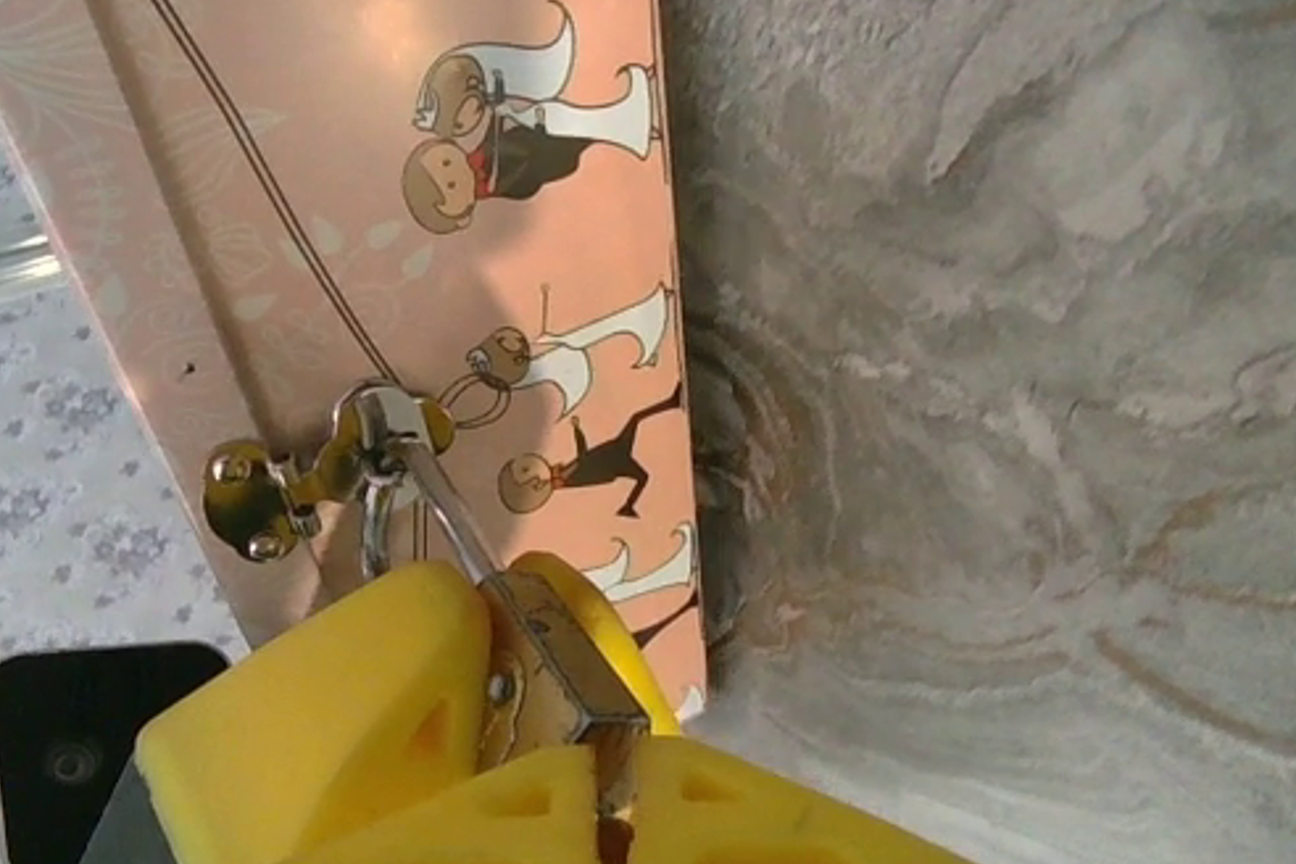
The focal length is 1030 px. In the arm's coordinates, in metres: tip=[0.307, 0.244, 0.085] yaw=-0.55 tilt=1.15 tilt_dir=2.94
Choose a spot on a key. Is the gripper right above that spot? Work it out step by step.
Key: at (586, 683)
Spot straight below the gripper: (1145, 536)
Offset right in the picture ≈ -0.011 m
Offset up in the picture ≈ 0.000 m
Picture right, in the arm's axes = (cos(yaw), sin(yaw)) = (cos(-0.55), sin(-0.55)) = (0.853, -0.523)
Picture up, in the arm's axes = (-sin(yaw), cos(yaw)) = (0.523, 0.853)
Move = offset right × picture right + offset up × picture up = -0.011 × (0.853, -0.523) + 0.000 × (0.523, 0.853) = (-0.009, 0.006) m
Target = tip + move = (0.307, 0.244) + (-0.009, 0.006) = (0.298, 0.250) m
Length of the move = √((-0.009)² + 0.006²) = 0.011 m
Lined up (within 0.02 m)? 0.011 < 0.02, so yes
